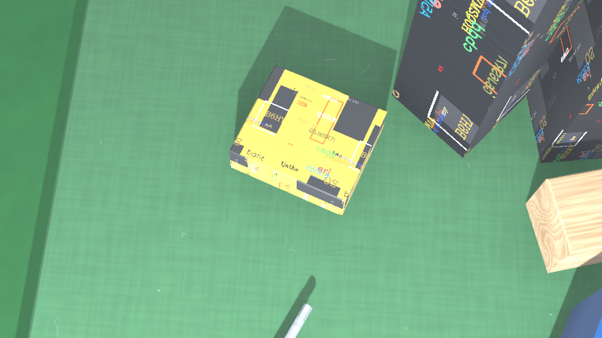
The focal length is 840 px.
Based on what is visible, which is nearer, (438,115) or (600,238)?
(600,238)

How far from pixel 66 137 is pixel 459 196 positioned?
0.27 metres

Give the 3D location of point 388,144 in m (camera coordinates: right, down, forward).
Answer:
(0.060, -0.017, 0.578)

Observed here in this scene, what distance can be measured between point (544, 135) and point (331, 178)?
14.9cm

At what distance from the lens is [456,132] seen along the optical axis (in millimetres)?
556

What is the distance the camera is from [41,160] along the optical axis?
51.03 inches

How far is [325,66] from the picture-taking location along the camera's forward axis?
0.60 m

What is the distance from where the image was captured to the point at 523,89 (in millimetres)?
557

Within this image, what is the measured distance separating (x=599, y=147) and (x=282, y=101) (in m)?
0.21

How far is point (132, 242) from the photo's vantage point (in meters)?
0.55

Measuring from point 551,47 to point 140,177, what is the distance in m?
0.28

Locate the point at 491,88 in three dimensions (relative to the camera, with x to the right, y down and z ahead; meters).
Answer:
(0.110, -0.047, 0.486)

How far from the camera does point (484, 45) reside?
0.46 meters

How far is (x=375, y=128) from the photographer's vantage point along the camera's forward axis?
55.0cm

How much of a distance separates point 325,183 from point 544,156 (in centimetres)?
15.3

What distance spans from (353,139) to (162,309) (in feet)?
0.54

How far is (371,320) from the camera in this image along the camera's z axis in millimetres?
532

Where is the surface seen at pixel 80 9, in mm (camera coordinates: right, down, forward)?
(-365, -264, 1397)

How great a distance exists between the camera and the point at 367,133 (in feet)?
1.80
